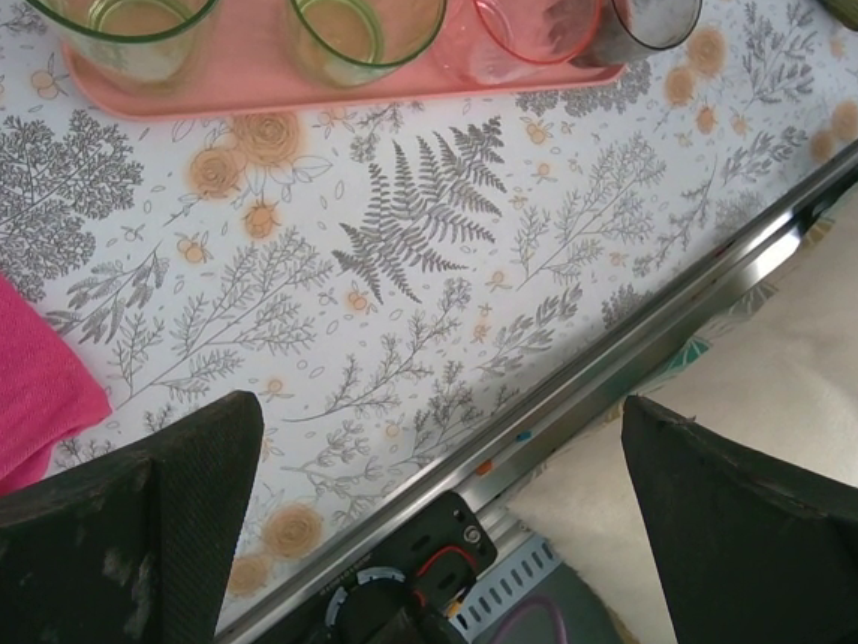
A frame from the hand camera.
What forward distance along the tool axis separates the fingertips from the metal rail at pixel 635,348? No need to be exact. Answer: 23cm
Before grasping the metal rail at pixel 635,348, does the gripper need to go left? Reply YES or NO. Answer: NO
